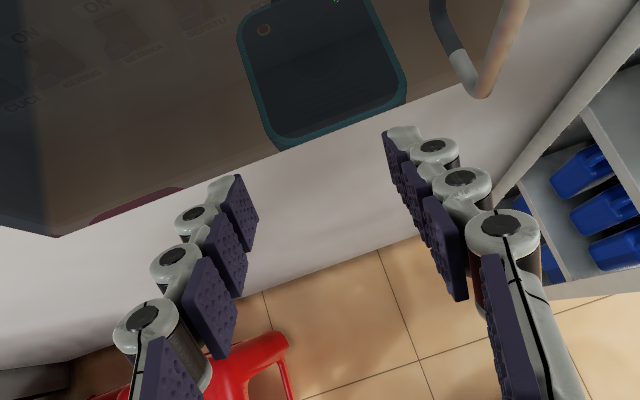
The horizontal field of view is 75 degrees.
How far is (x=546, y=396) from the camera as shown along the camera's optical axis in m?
0.061

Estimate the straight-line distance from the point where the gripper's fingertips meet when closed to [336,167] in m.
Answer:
0.465

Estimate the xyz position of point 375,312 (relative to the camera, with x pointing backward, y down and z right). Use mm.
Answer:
(-1352, 363, 179)

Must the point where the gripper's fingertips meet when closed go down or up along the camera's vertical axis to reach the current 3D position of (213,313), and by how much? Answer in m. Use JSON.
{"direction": "down", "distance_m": 0.030}

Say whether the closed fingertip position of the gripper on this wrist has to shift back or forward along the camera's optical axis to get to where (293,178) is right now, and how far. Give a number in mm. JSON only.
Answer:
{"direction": "forward", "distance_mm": 448}

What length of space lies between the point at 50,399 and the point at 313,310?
979 millimetres

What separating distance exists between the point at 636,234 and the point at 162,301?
2.710 feet

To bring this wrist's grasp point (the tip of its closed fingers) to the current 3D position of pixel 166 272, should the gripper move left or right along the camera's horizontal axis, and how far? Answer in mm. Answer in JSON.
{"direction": "left", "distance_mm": 41}

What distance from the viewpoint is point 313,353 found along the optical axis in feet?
4.433

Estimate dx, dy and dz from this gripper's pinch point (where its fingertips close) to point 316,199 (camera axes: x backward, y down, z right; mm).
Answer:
(-568, 0, -6)

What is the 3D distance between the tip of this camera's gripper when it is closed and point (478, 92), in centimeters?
13.1

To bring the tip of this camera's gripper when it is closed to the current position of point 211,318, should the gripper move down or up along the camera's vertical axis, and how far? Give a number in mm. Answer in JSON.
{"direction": "down", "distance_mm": 31}

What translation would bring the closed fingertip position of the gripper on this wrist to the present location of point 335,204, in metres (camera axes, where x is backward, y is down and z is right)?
(-0.631, 0.009, 0.029)

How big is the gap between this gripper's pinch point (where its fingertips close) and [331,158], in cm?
43.0

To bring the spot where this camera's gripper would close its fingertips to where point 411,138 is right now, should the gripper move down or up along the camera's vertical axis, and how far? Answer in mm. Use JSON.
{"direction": "up", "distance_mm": 21}

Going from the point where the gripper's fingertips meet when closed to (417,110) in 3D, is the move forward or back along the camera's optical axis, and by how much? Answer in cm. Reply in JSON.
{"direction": "forward", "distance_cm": 37.4}

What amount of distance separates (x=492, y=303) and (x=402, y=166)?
63 millimetres

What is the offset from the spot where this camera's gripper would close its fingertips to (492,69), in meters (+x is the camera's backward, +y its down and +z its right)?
(-0.056, -0.064, 0.085)

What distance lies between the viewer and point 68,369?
1475 millimetres

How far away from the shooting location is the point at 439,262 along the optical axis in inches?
4.20
